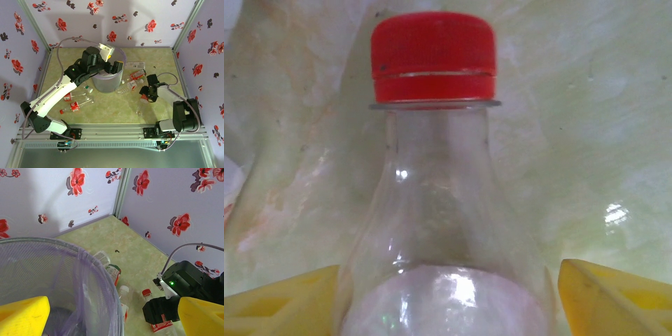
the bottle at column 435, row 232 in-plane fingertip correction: 0.01 metres to the left, 0.01 metres up.
